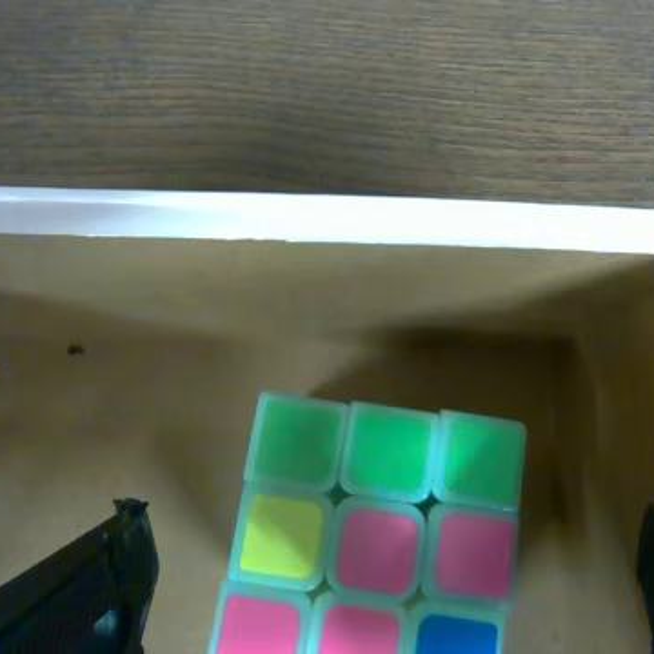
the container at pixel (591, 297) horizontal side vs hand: right
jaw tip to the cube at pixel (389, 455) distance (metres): 0.027
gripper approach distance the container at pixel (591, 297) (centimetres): 4.2
